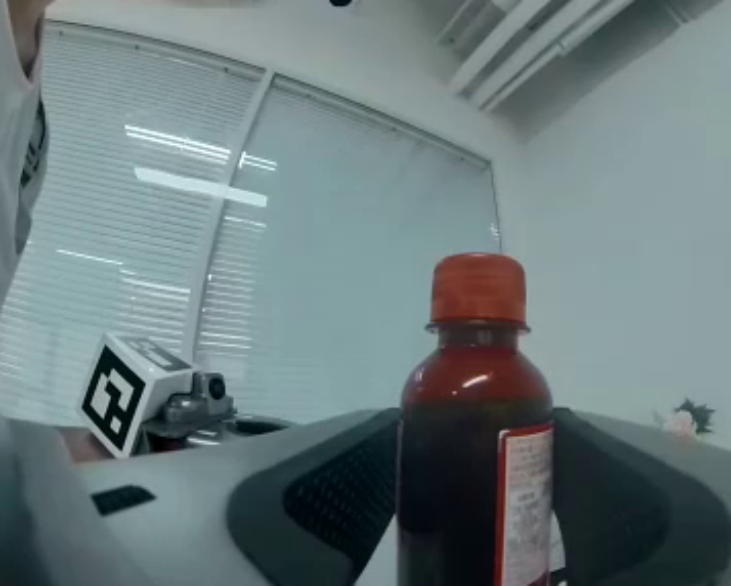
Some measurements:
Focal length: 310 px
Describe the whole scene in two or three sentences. In the foreground, a bottle of dark liquid with a reddish-orange cap and a printed label sits between two dark gripper fingers. To the left is a white cube with black-and-white marker patterns beside a small grey device, and part of a person is visible at the left edge. Behind are large windows with horizontal blinds, a plain white wall, pipes along the ceiling, and a pale pink flower with green leaves at the right.
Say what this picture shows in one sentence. A dark bottle with a red cap stands between the black fingers of a gripper, in a room with white walls and large windows with blinds.
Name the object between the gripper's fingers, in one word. Bottle
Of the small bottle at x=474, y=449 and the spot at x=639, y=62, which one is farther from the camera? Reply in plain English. The farther one is the spot at x=639, y=62.
